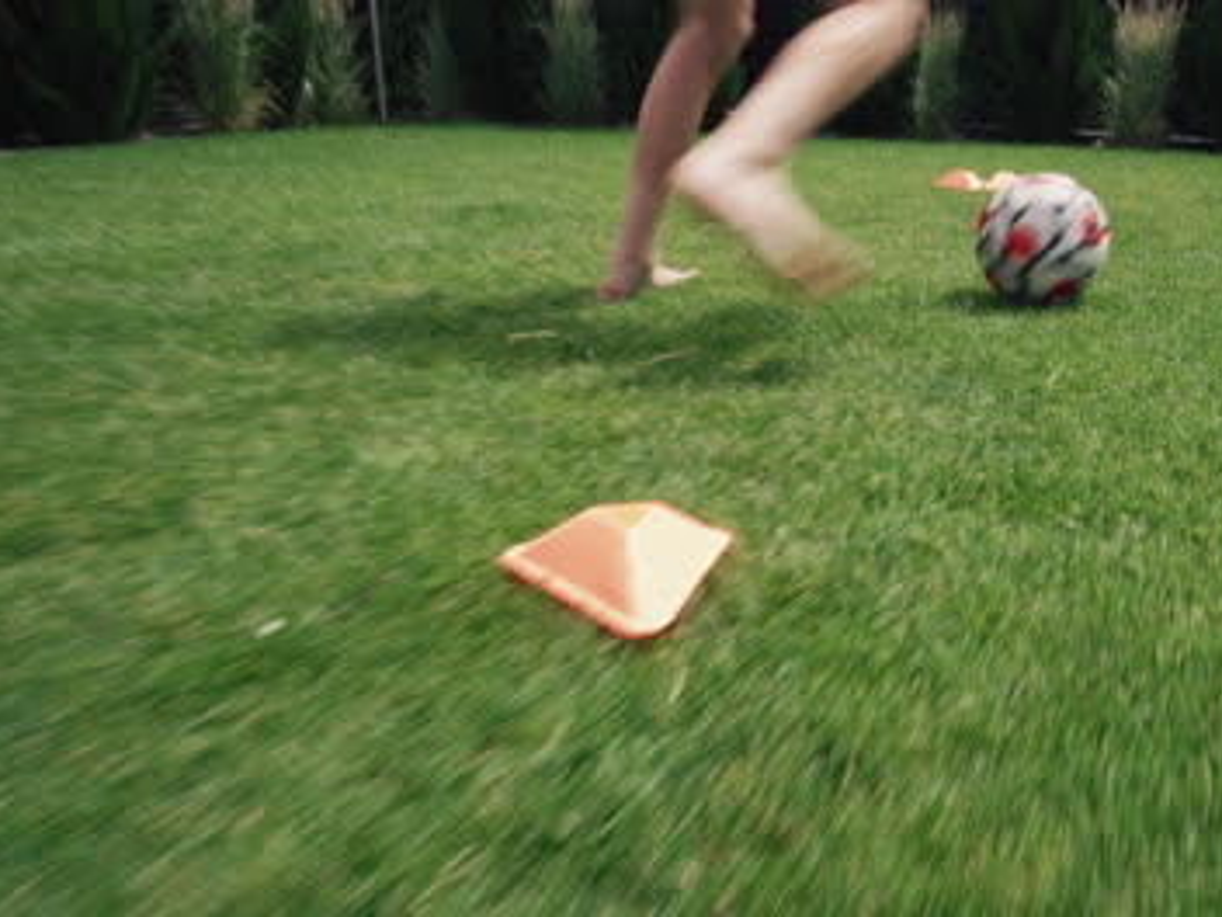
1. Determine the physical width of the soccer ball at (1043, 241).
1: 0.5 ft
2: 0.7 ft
2
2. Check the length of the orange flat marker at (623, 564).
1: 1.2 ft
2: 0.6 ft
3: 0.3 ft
2
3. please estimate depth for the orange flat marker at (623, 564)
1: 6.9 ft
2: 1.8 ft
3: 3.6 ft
3
